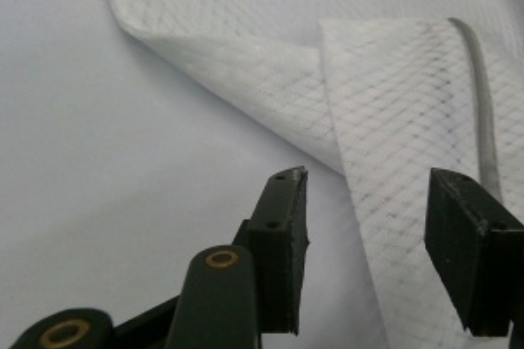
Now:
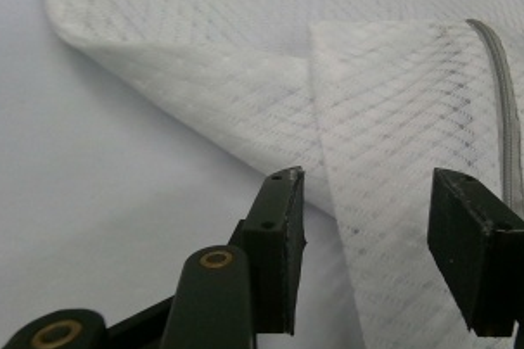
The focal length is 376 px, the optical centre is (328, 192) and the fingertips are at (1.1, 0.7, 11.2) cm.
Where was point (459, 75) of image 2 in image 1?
[441, 61]
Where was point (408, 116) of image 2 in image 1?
[401, 93]
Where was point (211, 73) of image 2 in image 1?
[246, 58]
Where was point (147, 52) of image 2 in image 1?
[197, 41]
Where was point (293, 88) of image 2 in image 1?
[308, 72]
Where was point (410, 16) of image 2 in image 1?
[402, 15]
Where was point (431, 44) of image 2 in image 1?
[419, 37]
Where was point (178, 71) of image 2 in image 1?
[221, 56]
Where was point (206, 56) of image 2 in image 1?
[242, 44]
